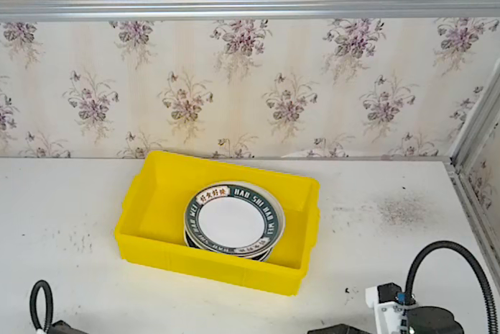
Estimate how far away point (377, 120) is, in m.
1.228
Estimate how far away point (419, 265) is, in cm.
72.7
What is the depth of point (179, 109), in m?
1.205
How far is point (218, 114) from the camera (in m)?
1.208
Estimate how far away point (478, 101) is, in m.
1.176
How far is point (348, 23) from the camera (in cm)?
106.1
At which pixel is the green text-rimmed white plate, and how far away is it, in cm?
(246, 220), 105.1 cm
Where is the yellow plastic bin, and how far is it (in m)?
(149, 230), 1.119 m
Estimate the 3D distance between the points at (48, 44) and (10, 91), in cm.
14.6
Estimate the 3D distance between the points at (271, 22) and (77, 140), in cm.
51.0
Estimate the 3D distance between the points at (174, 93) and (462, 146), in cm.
69.5
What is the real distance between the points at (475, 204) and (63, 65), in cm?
98.9
